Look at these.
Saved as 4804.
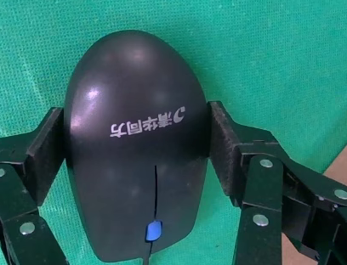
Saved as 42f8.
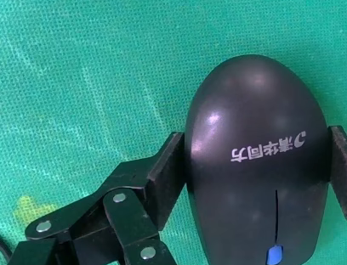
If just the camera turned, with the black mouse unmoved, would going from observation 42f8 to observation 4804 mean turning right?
yes
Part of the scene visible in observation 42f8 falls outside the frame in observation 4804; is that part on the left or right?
left
